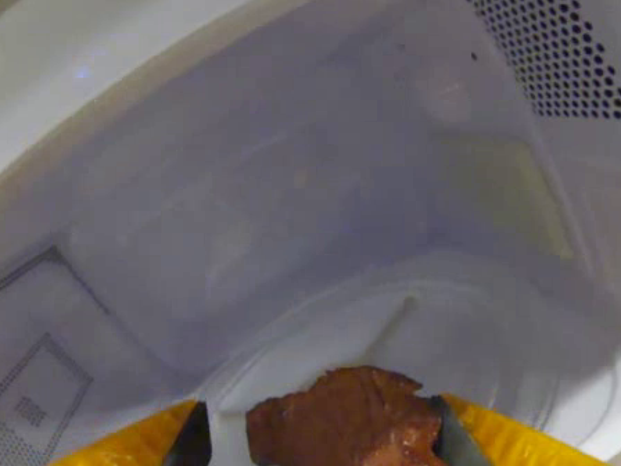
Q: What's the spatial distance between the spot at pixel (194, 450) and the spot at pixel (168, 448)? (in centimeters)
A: As the crow flies, the spot at pixel (194, 450) to the spot at pixel (168, 448) is 2cm.
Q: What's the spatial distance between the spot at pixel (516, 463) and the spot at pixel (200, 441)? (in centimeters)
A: As the crow flies, the spot at pixel (516, 463) to the spot at pixel (200, 441) is 10cm.
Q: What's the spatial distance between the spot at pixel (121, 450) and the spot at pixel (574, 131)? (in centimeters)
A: As the crow flies, the spot at pixel (121, 450) to the spot at pixel (574, 131) is 18cm.
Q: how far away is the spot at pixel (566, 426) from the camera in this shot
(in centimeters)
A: The spot at pixel (566, 426) has a depth from the camera of 14cm.
